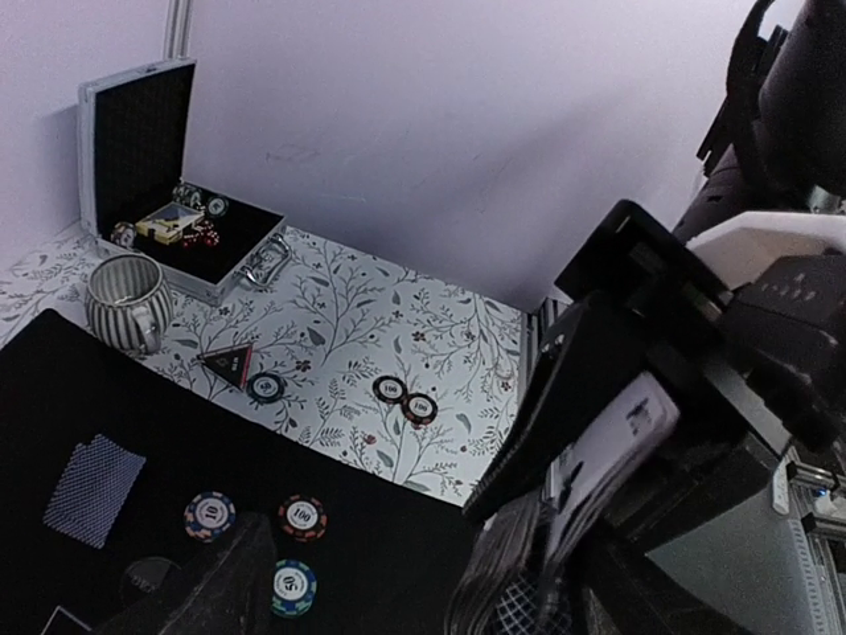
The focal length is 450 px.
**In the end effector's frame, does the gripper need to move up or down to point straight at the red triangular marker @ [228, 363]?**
down

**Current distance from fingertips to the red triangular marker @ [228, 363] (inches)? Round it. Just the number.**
16

